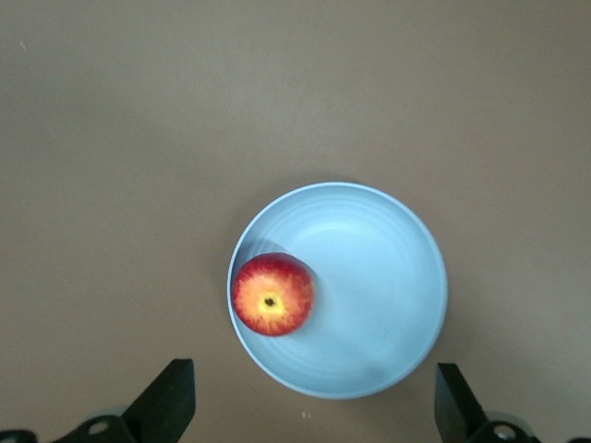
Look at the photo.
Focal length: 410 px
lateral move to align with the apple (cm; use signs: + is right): -4.6
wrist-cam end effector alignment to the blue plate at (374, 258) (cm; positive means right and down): [4.1, -1.6]
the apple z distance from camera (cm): 33.8
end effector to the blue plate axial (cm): 22.6
